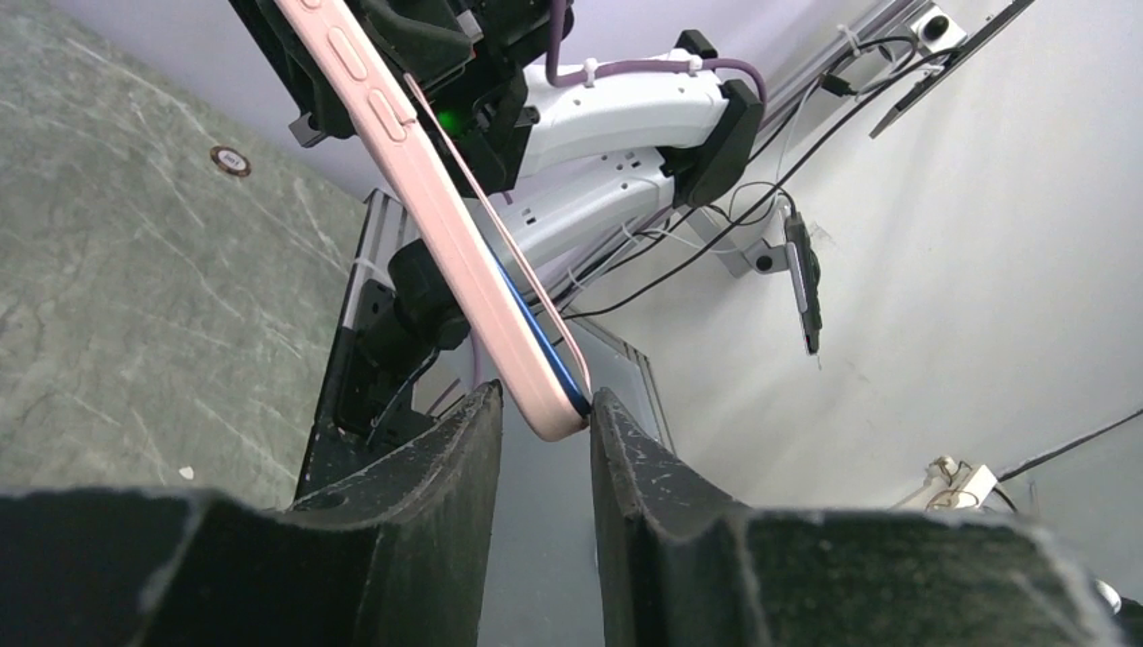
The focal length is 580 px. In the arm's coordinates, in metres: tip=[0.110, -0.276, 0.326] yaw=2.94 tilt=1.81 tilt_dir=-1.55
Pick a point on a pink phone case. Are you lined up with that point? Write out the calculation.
Pink phone case: pixel (326, 27)
Going straight down, the gripper lands: below the picture
Error right in the picture ≈ -0.088 m
Error up in the picture ≈ 0.017 m
Picture right, in the arm's axes = (cos(yaw), sin(yaw)) = (cos(2.94), sin(2.94)) = (-0.980, 0.200)
Picture up, in the arm's axes = (-sin(yaw), cos(yaw)) = (-0.200, -0.980)
Move = error right × picture right + error up × picture up = -0.088 × (-0.980, 0.200) + 0.017 × (-0.200, -0.980) = (0.083, -0.034) m
New position = tip + move = (0.110, -0.276) + (0.083, -0.034) = (0.193, -0.310) m
Length of the move = √(0.083² + (-0.034)²) = 0.090 m
Lined up (within 0.02 m)? 0.090 ≥ 0.02, so no
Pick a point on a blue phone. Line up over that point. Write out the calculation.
Blue phone: pixel (577, 405)
Going straight down, the gripper lands: below the picture
Error right in the picture ≈ 0.000 m
Error up in the picture ≈ -0.015 m (as if seen from straight overhead; perspective puts the point's pixel above the landing spot)
Picture right, in the arm's axes = (cos(yaw), sin(yaw)) = (cos(2.94), sin(2.94)) = (-0.980, 0.200)
Picture up, in the arm's axes = (-sin(yaw), cos(yaw)) = (-0.200, -0.980)
Move = error right × picture right + error up × picture up = 0.000 × (-0.980, 0.200) + (-0.015) × (-0.200, -0.980) = (0.003, 0.015) m
New position = tip + move = (0.110, -0.276) + (0.003, 0.015) = (0.113, -0.261) m
Length of the move = √(0.003² + 0.015²) = 0.015 m
Lined up before moving (within 0.02 m)? 0.015 < 0.02, so yes
